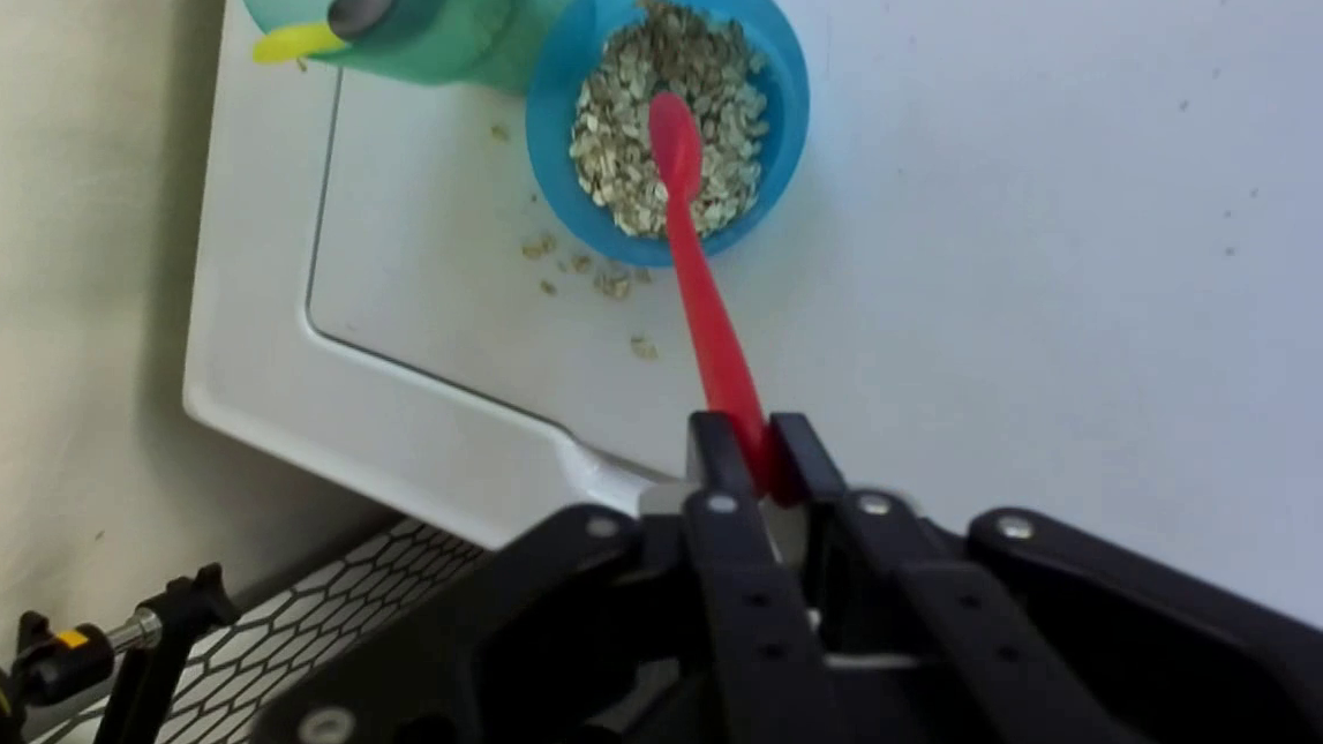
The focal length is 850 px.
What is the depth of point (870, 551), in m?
0.113
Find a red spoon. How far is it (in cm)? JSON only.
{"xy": [730, 391], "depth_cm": 17.2}
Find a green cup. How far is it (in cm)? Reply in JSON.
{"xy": [428, 22], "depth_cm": 27.9}
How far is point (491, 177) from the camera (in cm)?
42.3
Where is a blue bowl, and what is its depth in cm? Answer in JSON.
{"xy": [562, 74], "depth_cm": 35.8}
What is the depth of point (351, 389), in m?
0.484
